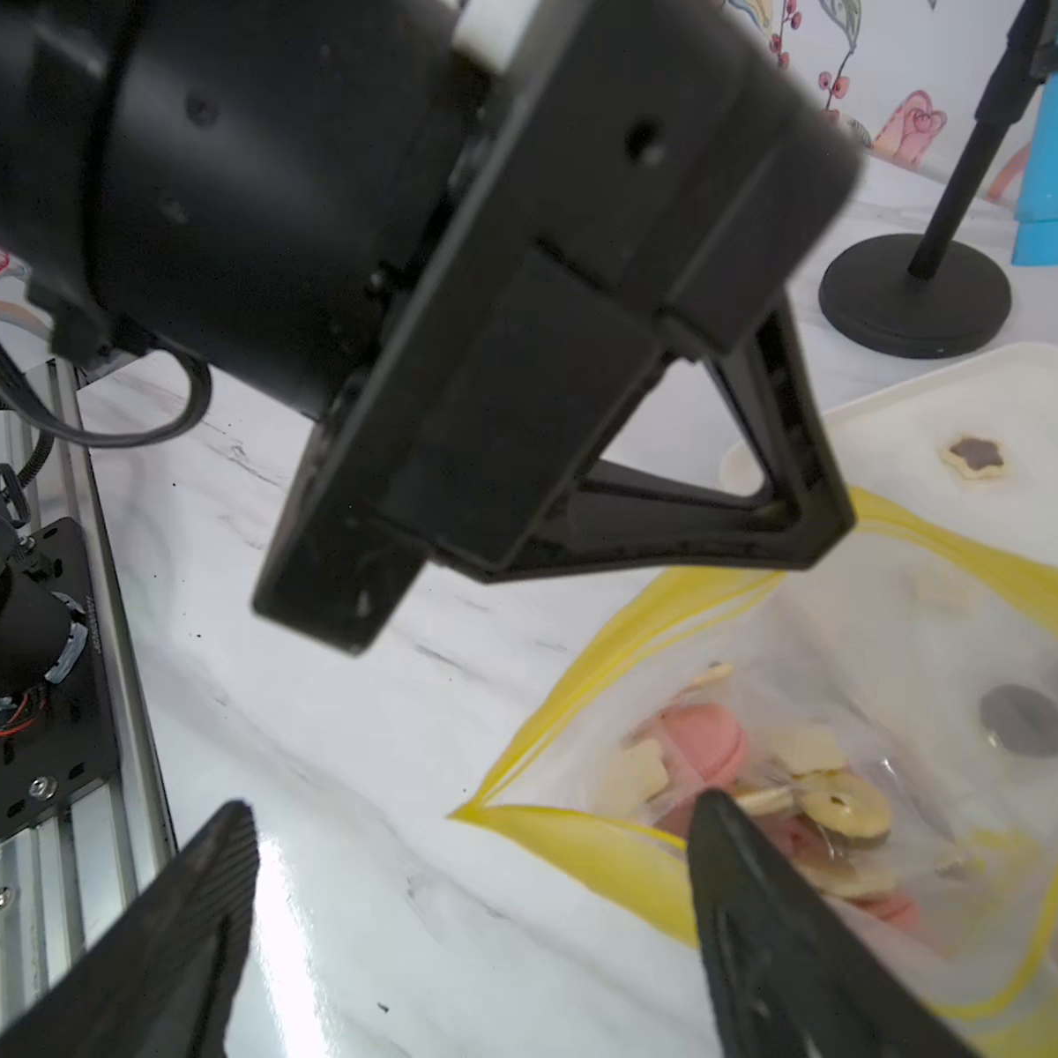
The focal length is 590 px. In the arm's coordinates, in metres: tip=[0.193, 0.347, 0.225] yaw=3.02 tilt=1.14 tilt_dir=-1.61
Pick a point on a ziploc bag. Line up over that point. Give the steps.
Ziploc bag: at (1043, 699)
Where the gripper would land: (544, 953)
Gap right in the image: about 0.233 m
Gap up in the image: about 0.088 m
Image right, in the arm's axes = (cos(yaw), sin(yaw)) = (cos(3.02), sin(3.02)) = (-0.993, 0.121)
Image up, in the arm's axes = (-sin(yaw), cos(yaw)) = (-0.121, -0.993)
Move = gap right * image right + gap up * image up = 0.233 * (-0.993, 0.121) + 0.088 * (-0.121, -0.993) = (-0.242, -0.059) m
Target = tip + move = (0.193, 0.347) + (-0.242, -0.059) = (-0.049, 0.288) m
Length of the move = sqrt((-0.242)^2 + (-0.059)^2) = 0.249 m
Lined up to begin with (within 0.02 m)? 0.249 >= 0.02, so no
